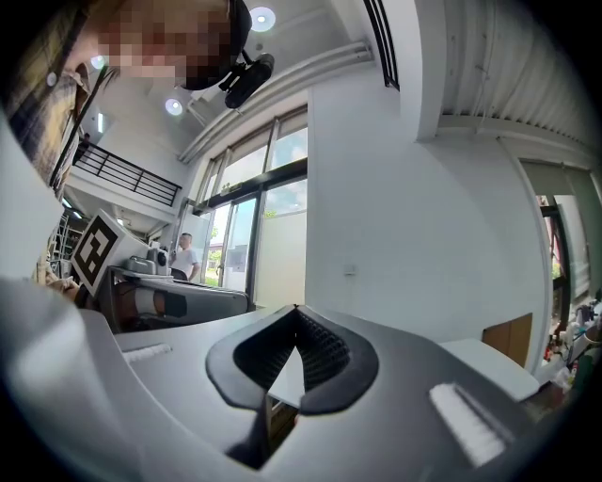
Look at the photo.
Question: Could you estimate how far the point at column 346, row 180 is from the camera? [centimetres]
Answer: 125.6

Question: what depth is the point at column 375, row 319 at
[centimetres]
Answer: 88.9

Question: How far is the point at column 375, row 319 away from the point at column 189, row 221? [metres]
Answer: 3.358

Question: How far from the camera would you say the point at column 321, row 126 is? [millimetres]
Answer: 1565

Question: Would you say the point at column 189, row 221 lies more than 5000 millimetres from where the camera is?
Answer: nope

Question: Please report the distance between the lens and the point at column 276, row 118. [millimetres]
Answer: 2650

